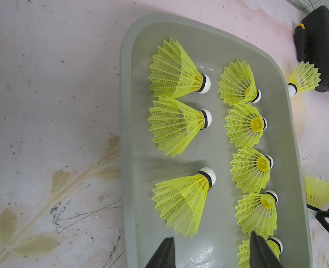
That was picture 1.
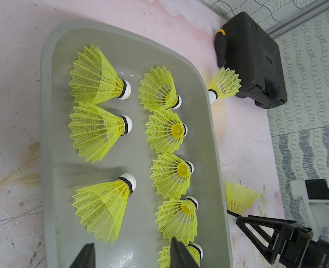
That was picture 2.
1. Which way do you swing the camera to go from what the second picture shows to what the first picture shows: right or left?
left
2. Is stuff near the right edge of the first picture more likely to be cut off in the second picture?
no
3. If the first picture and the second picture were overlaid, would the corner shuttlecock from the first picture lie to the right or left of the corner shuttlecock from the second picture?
right
